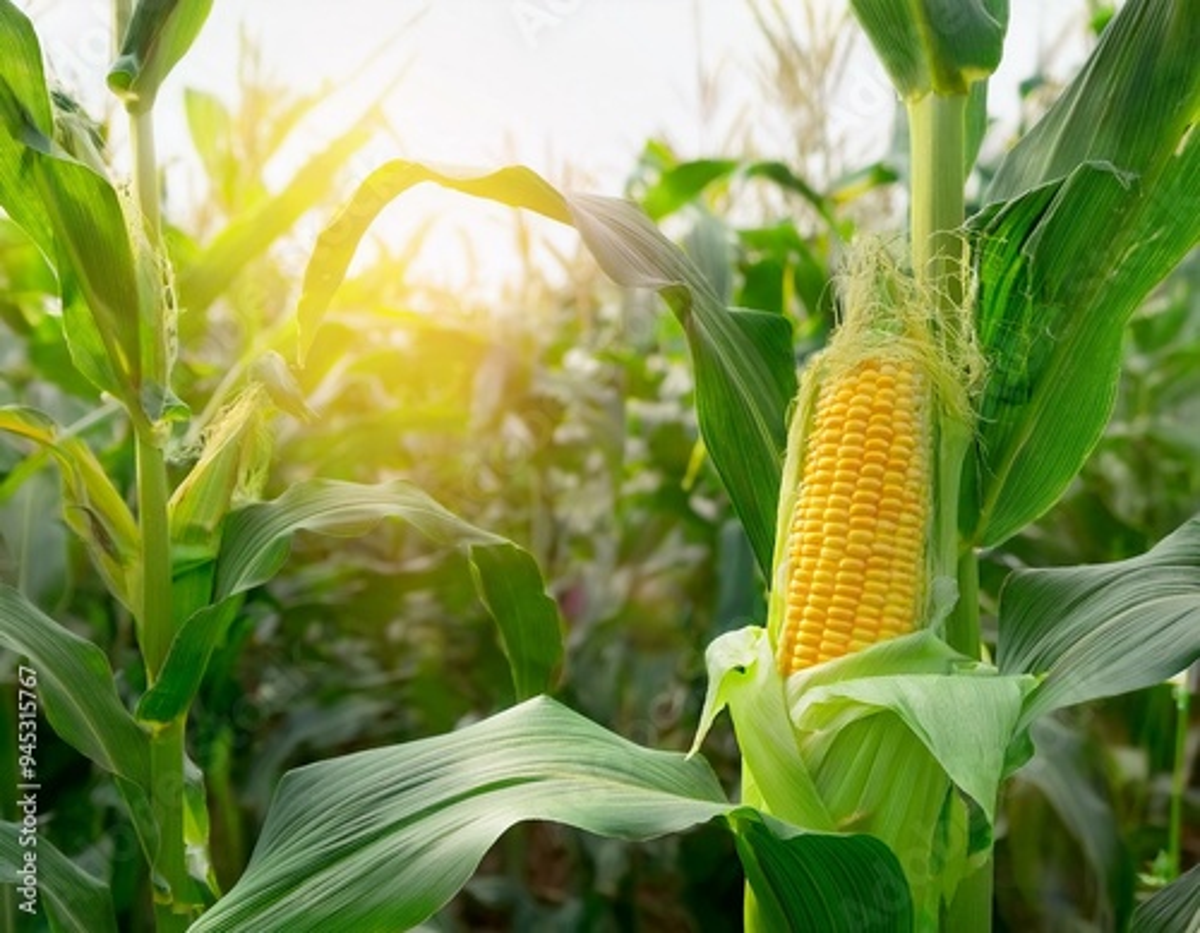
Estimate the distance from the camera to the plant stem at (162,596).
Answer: 88.5 centimetres
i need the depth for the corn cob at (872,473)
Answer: 78.5 centimetres
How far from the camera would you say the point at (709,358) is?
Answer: 84.8 centimetres
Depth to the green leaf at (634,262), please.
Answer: 83.3 centimetres
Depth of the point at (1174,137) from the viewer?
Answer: 82.4 centimetres
